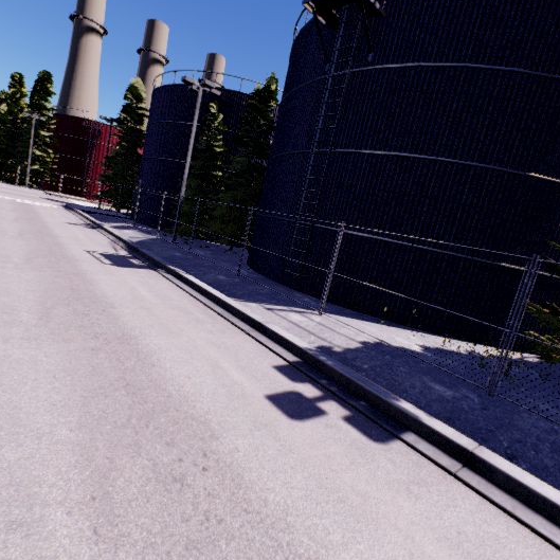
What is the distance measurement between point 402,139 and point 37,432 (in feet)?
43.2

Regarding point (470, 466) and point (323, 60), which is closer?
point (470, 466)

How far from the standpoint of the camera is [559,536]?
3932 millimetres

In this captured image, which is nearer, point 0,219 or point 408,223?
point 408,223

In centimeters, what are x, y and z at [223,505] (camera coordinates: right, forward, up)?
(-55, 330, -218)

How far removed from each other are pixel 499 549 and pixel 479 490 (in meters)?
0.84

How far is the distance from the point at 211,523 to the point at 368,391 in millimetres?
3747

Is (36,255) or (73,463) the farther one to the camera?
(36,255)

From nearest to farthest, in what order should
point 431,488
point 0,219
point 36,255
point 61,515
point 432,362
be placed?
1. point 61,515
2. point 431,488
3. point 432,362
4. point 36,255
5. point 0,219

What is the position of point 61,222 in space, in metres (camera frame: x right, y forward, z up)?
(-13.57, 20.49, 3.56)

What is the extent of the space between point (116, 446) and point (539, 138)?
14510mm

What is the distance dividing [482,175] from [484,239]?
2205 millimetres

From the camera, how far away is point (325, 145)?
46.5 feet

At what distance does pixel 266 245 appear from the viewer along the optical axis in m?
17.0

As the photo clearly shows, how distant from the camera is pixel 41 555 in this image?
2.48m

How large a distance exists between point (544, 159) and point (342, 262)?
7.45 metres

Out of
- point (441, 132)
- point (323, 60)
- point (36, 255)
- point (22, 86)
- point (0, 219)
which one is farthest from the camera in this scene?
point (22, 86)

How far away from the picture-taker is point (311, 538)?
3.20 meters

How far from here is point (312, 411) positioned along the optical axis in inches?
214

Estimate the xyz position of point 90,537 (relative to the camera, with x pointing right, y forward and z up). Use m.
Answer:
(-1.52, 2.69, -2.06)

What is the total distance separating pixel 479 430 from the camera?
6221 millimetres

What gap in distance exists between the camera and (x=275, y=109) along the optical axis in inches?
1090

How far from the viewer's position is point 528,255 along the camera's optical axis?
12.1 metres
